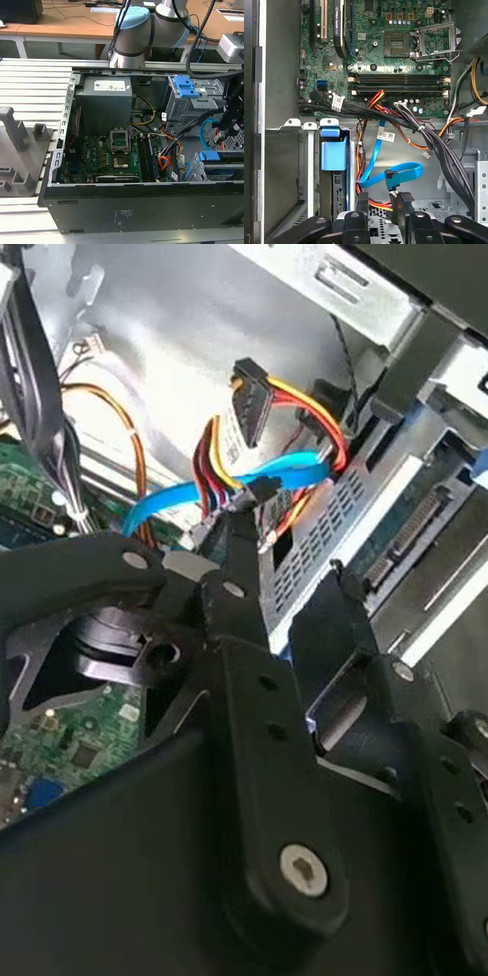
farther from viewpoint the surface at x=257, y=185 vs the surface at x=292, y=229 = the surface at x=257, y=185
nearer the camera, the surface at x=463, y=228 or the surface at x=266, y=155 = the surface at x=463, y=228
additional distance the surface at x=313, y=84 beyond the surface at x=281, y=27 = 2.7 inches
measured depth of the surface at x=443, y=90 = 12.2 inches
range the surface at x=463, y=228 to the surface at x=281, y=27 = 11.3 inches
